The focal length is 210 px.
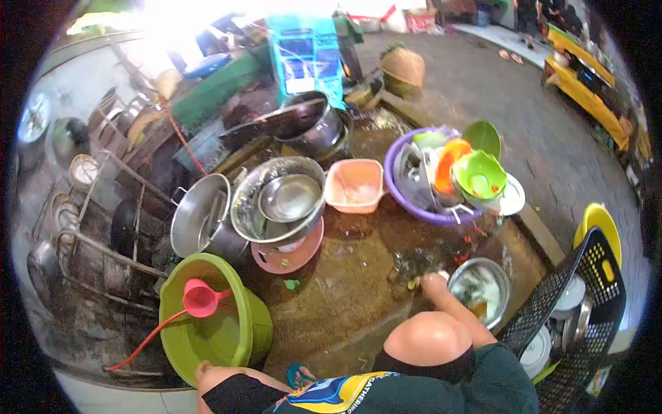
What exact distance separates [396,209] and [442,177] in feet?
0.877

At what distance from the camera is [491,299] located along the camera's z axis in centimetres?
51.1

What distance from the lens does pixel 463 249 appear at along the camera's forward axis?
0.674 metres

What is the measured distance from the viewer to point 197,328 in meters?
0.638

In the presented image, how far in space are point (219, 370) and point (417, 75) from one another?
1608mm

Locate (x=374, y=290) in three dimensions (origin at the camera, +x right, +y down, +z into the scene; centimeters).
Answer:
(14.4, 28.9, 70.9)

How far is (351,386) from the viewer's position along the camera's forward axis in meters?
0.218

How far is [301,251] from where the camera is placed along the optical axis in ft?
2.689

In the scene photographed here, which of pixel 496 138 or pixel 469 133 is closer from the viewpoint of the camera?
pixel 496 138

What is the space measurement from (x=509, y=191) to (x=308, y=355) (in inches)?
34.83

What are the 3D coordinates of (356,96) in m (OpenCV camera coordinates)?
(0.132, -0.673, 1.130)

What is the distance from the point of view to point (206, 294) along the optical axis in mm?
612

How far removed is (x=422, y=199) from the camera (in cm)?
62.1

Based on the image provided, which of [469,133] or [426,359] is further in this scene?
[469,133]

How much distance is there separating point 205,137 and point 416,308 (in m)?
1.384

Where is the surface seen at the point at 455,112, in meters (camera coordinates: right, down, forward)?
(0.739, -0.589, 1.045)

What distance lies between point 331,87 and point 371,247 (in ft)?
2.827

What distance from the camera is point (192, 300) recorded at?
1.915ft

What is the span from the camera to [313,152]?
87.3 centimetres

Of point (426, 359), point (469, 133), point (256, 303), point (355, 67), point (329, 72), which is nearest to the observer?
point (426, 359)

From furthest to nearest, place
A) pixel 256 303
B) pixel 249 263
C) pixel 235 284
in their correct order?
pixel 249 263 → pixel 256 303 → pixel 235 284

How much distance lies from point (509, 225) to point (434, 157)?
1.417 feet
